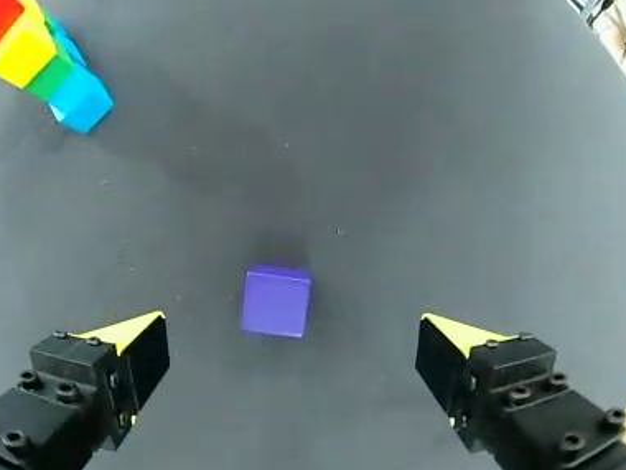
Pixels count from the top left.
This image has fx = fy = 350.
distance camera to the purple cube @ (277,291): 16 cm
the yellow cube @ (23,51) distance from viewpoint: 13 cm
width of the purple cube @ (277,291): 3 cm
